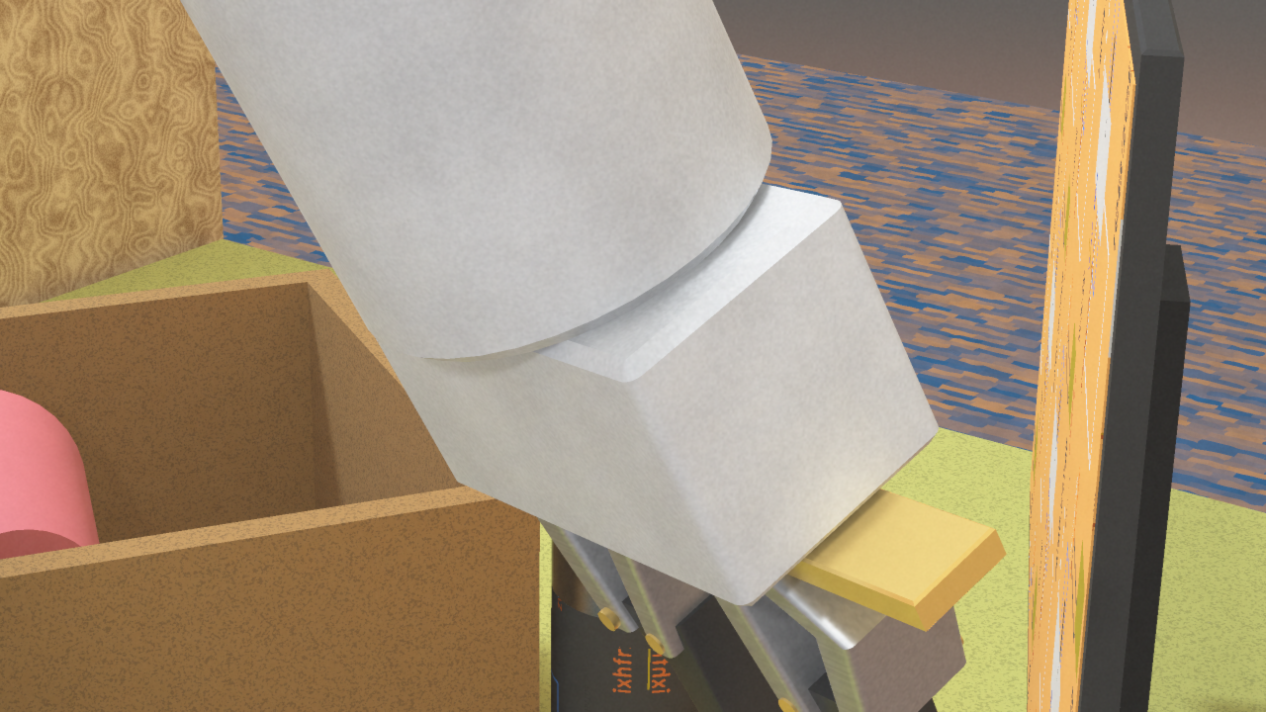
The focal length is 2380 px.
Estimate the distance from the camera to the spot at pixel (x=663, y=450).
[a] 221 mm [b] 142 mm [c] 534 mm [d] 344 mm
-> d
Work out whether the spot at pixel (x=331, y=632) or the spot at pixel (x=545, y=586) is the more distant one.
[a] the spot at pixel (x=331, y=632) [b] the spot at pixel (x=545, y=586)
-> b
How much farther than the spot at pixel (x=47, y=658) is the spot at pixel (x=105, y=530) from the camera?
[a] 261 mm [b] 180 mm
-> a
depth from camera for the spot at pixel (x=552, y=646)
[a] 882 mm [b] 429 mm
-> a
